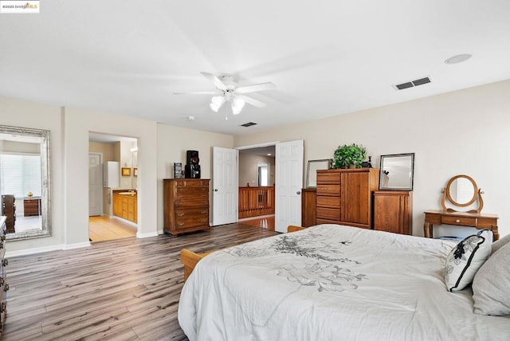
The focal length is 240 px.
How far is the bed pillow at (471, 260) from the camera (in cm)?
131.2
